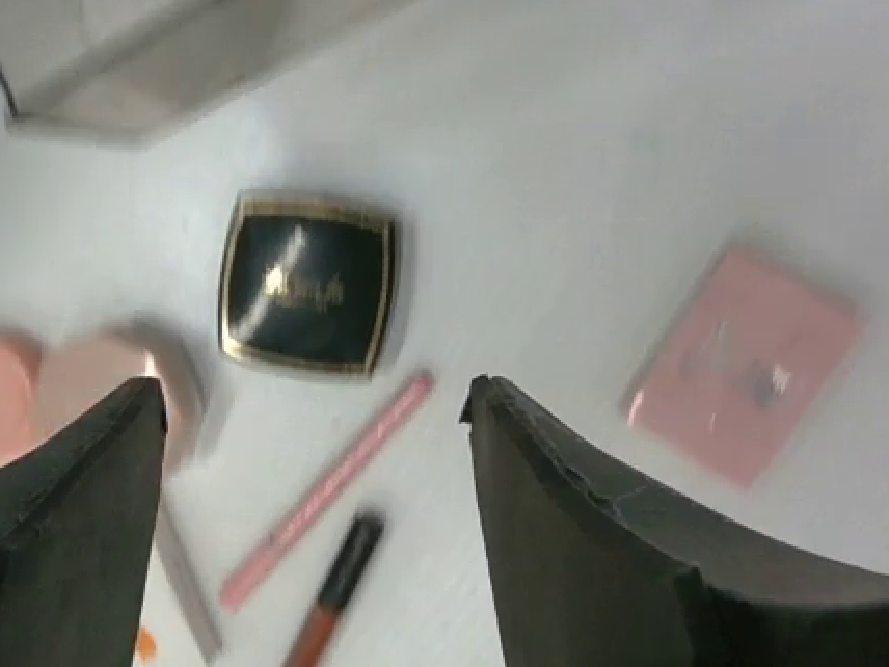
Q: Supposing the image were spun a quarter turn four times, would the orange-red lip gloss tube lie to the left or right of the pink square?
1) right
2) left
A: 2
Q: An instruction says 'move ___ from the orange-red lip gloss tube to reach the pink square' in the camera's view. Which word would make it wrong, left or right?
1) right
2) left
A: 2
